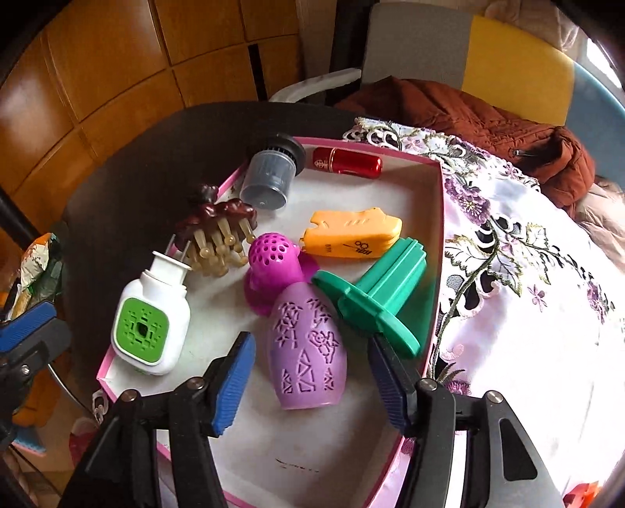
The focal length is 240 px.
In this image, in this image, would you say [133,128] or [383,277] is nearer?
[383,277]

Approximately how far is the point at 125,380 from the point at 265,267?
5.72 inches

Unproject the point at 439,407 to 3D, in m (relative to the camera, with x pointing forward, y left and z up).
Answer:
(0.060, -0.041, -0.043)

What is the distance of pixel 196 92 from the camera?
65.5 cm

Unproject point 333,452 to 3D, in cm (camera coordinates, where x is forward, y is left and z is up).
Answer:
(10.7, -1.3, -10.1)

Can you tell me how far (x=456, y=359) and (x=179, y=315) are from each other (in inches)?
7.04

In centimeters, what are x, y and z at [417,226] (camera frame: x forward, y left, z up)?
(18.5, -8.9, 3.9)

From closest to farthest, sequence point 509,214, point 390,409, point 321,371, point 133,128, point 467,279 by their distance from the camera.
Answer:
1. point 390,409
2. point 321,371
3. point 467,279
4. point 509,214
5. point 133,128

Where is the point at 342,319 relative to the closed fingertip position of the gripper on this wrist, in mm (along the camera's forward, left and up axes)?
(19, -19, 8)

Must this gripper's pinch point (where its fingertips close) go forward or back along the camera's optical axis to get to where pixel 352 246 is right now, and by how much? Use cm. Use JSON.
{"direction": "forward", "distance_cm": 3.2}

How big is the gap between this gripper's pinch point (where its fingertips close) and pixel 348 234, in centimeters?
7.2

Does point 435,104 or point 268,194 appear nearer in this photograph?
point 268,194

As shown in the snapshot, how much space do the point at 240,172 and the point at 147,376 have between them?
0.199 metres

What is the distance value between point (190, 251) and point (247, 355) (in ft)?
0.265

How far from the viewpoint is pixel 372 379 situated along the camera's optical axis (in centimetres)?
12.8

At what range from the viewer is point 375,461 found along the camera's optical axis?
0.095 meters

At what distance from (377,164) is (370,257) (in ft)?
0.332

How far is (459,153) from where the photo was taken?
0.789 ft

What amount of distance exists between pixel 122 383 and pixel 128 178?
38.6 cm

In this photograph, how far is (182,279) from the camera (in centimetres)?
13.7

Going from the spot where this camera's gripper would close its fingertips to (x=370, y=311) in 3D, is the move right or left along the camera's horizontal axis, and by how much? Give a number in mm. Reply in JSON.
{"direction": "right", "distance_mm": 28}

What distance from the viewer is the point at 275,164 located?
18.3cm

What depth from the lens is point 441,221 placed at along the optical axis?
0.153m

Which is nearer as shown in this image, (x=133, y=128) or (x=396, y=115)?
(x=396, y=115)

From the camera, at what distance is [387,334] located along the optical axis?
0.112 m

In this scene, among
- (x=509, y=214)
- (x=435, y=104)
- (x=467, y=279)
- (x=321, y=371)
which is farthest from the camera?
(x=435, y=104)

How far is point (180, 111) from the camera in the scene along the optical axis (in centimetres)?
53.3
